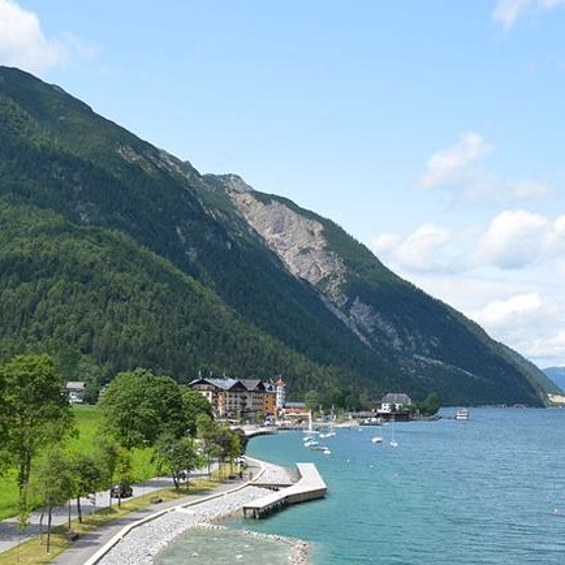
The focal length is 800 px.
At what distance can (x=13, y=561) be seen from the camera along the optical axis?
6729 centimetres

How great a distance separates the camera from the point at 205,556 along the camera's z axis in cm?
7939

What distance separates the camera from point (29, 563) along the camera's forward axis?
67.5 metres

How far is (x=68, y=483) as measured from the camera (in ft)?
251

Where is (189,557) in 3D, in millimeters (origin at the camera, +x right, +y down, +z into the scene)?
(-9242, 27285, 78391)

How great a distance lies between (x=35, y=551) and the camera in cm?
7194

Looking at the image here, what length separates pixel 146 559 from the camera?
75.4 metres

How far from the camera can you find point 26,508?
71.4 meters

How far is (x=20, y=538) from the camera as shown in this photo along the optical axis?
3015 inches

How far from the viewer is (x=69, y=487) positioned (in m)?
76.6
